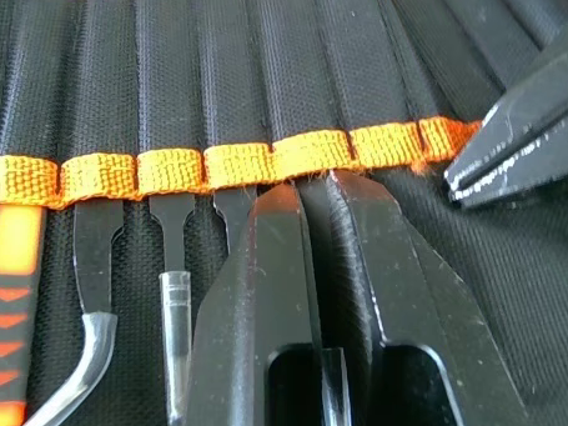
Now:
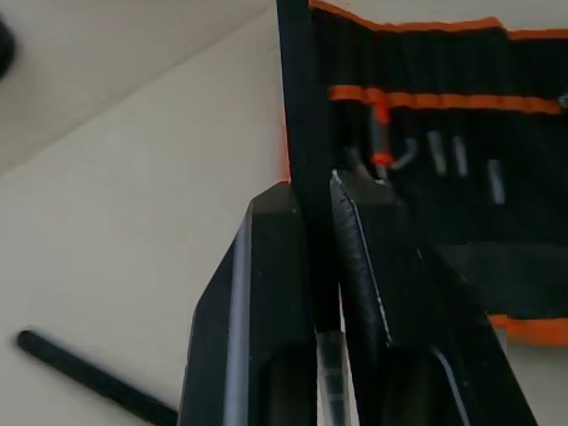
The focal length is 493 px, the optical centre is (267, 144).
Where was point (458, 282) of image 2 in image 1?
on the gripper
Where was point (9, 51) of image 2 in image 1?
out of view
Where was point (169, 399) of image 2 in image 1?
out of view
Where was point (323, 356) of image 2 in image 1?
on the gripper
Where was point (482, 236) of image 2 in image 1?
out of view
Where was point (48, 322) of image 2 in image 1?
out of view
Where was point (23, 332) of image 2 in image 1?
out of view
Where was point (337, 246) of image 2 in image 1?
on the gripper
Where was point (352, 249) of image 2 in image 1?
on the gripper
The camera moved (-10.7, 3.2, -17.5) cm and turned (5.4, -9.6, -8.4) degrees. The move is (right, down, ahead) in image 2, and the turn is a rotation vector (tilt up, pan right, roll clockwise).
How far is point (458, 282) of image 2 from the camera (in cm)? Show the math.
Match in image 1: it moves with the camera, so can't triangulate
Depth ≈ 6.5 cm
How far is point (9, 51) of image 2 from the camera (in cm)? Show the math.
Match in image 1: out of view, so can't triangulate
Depth ≈ 30.8 cm
